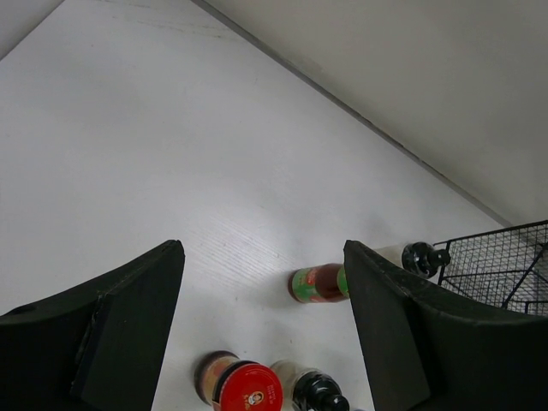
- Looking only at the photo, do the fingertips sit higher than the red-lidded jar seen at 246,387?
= yes
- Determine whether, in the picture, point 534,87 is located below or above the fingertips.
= above
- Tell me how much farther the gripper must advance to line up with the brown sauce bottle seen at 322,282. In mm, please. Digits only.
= 119
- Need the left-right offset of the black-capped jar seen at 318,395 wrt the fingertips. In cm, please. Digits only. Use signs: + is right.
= +5.4
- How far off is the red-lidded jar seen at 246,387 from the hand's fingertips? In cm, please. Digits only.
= 23.5
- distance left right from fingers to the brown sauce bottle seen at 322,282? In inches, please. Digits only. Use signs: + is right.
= +2.6
